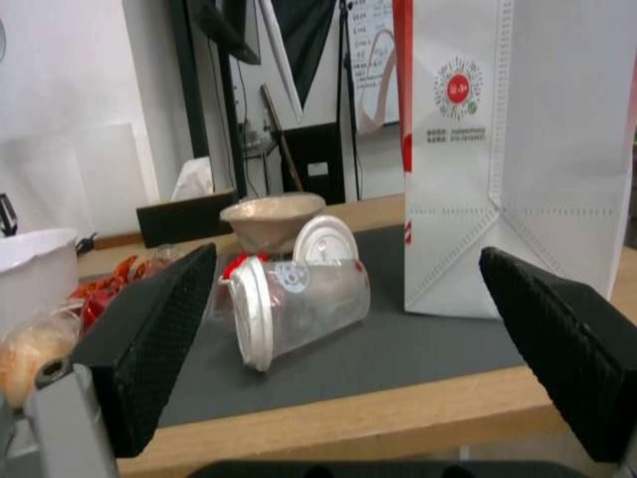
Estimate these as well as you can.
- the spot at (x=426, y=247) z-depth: 34 centimetres
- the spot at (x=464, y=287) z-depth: 34 centimetres
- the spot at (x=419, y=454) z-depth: 24 centimetres
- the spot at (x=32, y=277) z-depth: 45 centimetres
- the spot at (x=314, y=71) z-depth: 132 centimetres
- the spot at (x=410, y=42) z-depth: 31 centimetres
